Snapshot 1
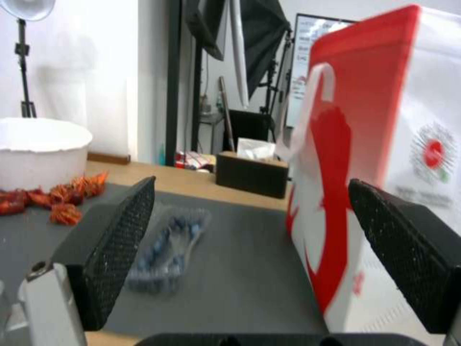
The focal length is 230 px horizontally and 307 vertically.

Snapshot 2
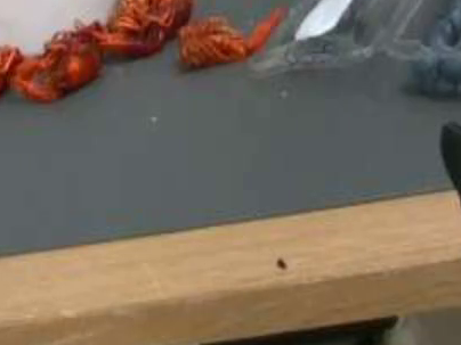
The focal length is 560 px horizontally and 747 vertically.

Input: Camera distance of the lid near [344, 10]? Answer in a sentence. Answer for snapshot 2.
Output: I'd say 42.6 cm.
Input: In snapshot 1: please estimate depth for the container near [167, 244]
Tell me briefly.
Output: Roughly 43.8 cm.
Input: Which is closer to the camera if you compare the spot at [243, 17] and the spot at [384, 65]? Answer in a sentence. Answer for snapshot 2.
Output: The spot at [384, 65] is the nearer one.
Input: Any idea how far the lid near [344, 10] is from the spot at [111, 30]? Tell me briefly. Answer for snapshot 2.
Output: Estimated: 20.8 cm.
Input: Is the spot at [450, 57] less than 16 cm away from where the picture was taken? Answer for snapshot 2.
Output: Nope
